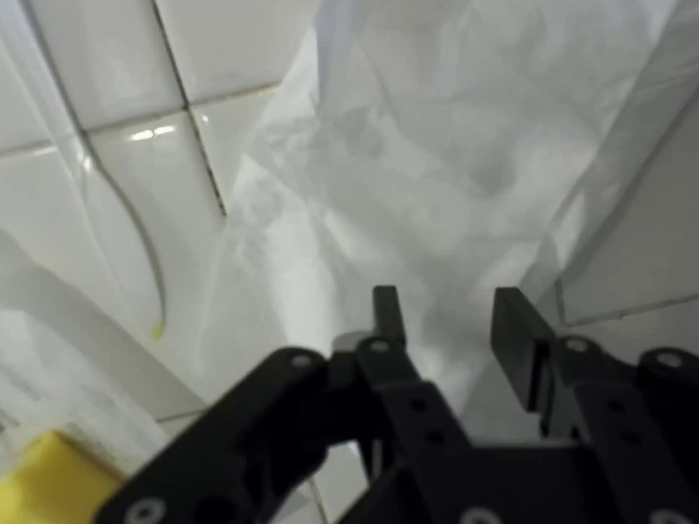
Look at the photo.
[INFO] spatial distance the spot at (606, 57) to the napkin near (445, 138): 5.2cm
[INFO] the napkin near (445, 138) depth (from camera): 17.1cm
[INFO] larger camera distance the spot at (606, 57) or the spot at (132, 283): the spot at (132, 283)
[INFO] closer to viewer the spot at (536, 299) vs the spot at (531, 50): the spot at (531, 50)
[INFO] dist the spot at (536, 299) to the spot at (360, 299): 6.6cm
